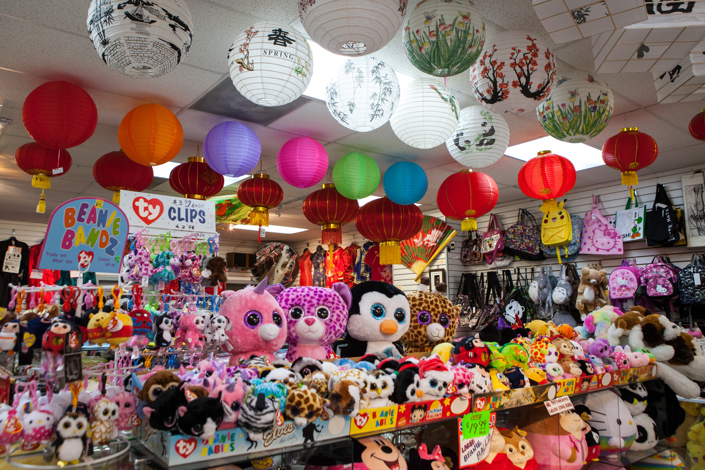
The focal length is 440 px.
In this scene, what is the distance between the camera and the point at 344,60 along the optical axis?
9.33 ft

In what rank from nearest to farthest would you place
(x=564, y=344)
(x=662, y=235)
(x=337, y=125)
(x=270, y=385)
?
(x=270, y=385), (x=564, y=344), (x=337, y=125), (x=662, y=235)

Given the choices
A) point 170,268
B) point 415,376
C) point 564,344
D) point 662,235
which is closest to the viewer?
point 415,376

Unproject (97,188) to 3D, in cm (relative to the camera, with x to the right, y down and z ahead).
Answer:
(-334, -61, 575)

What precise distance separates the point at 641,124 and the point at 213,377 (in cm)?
411

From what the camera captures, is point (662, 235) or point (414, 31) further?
point (662, 235)

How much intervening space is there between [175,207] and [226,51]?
48.4 inches

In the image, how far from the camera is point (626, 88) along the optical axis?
125 inches

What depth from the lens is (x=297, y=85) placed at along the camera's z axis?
7.68 feet

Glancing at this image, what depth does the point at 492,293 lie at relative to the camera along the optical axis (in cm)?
626

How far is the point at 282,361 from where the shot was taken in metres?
1.80

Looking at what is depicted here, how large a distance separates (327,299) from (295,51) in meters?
1.32

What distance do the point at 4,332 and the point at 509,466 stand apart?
6.18 feet

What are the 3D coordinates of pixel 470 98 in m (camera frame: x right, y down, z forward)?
(0.92, -1.07, 3.44)

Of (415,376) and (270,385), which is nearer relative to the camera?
(270,385)

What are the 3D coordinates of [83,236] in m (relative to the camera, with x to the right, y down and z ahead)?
(-0.91, 0.00, 1.48)

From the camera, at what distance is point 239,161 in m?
3.24

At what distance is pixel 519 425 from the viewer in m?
1.97

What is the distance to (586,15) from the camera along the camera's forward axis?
1810 mm

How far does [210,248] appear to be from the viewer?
214cm

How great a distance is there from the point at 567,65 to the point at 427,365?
7.93 ft

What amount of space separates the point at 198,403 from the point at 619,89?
347 centimetres

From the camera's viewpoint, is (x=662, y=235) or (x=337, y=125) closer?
(x=337, y=125)
